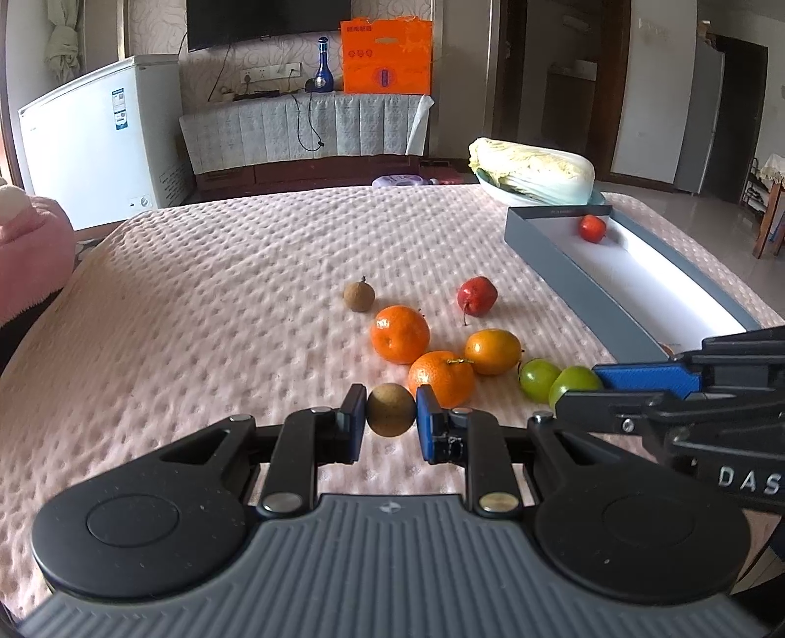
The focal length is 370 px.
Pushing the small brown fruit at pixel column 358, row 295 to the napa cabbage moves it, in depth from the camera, farther
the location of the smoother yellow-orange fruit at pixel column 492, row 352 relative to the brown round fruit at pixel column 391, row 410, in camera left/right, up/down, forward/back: 0.067 meters right, 0.011 meters up and 0.095 meters forward
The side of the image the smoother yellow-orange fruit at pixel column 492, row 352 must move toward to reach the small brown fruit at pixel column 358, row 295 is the left.
